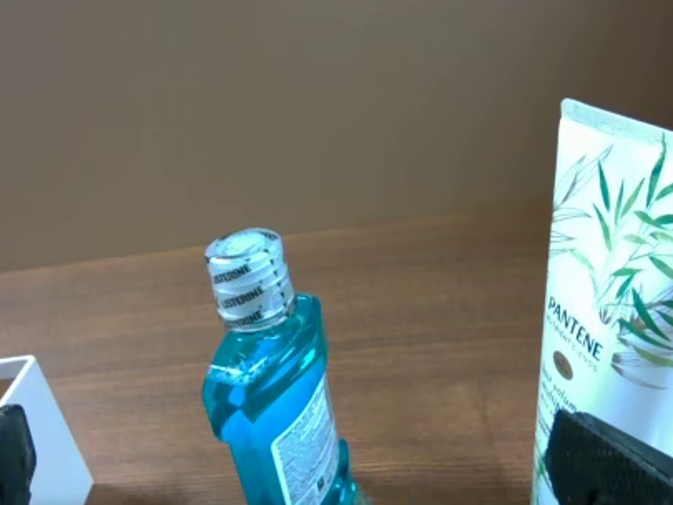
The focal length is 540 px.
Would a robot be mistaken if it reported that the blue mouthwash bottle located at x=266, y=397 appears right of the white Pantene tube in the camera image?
Yes.
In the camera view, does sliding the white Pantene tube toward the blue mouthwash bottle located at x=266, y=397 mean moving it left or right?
Left.
